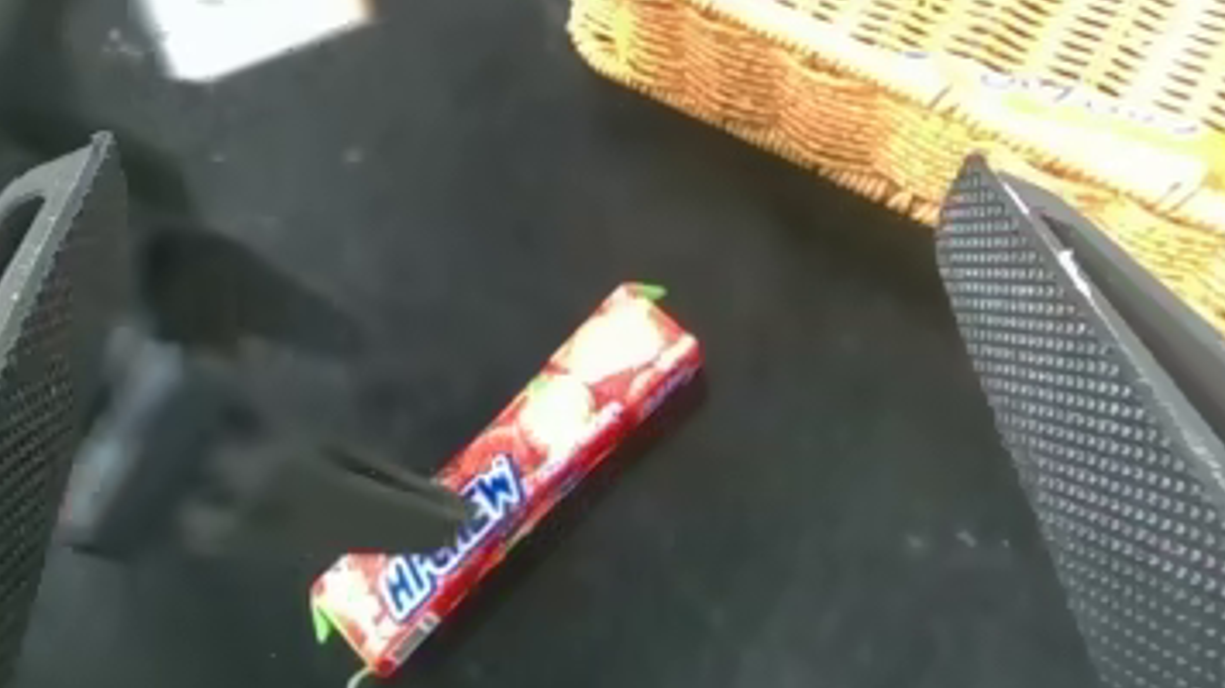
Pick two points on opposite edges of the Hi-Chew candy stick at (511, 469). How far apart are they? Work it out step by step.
Actual size: about 12.4 cm
Edges: (345, 635), (665, 318)
Size in pixels = sqrt((665 - 345)^2 + (635 - 318)^2) = 450 px
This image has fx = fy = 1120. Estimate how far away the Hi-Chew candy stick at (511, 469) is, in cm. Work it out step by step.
Depth = focal length * actual size / size in pixels = 1120 * 12.4 / 450 = 30.9 cm
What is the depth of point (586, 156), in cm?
36.7
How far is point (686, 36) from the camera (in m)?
0.33
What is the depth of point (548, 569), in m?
0.31
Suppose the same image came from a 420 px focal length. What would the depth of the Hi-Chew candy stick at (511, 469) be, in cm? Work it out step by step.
Depth = focal length * actual size / size in pixels = 420 * 12.4 / 450 = 11.6 cm
